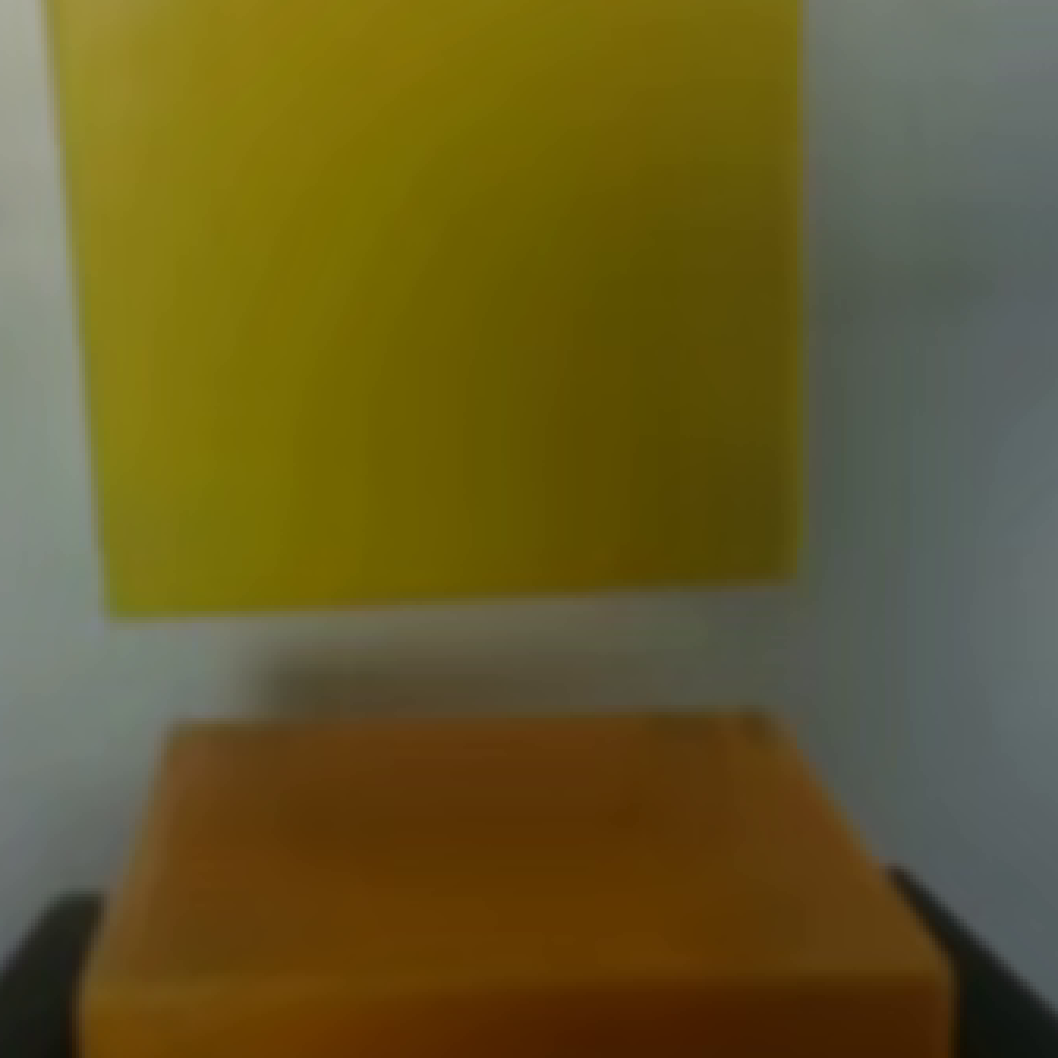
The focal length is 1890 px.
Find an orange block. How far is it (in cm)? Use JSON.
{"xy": [445, 987], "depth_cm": 9.2}
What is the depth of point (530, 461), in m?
0.103
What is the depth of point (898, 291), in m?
0.145
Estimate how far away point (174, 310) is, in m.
0.100
